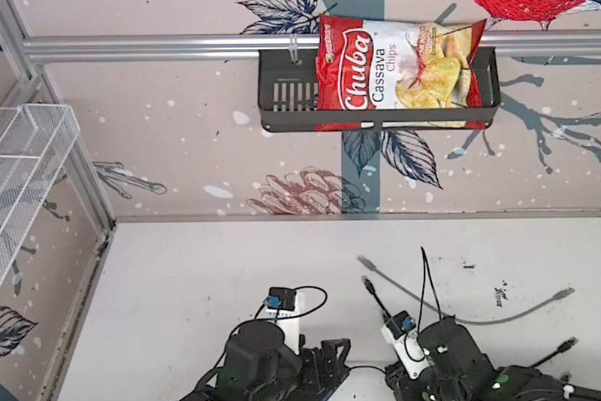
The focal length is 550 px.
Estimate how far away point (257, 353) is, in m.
0.631
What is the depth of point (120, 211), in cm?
127.3
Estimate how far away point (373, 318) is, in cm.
106.8
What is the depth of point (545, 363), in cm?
100.1
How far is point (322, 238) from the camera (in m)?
1.296
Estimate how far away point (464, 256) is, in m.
1.178
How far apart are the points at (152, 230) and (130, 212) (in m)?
0.079
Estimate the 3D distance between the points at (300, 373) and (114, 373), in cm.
43.8
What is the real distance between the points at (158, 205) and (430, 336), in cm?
80.4
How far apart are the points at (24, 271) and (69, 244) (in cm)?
17.7
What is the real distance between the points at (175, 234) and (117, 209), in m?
0.163
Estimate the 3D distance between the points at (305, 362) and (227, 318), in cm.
36.8
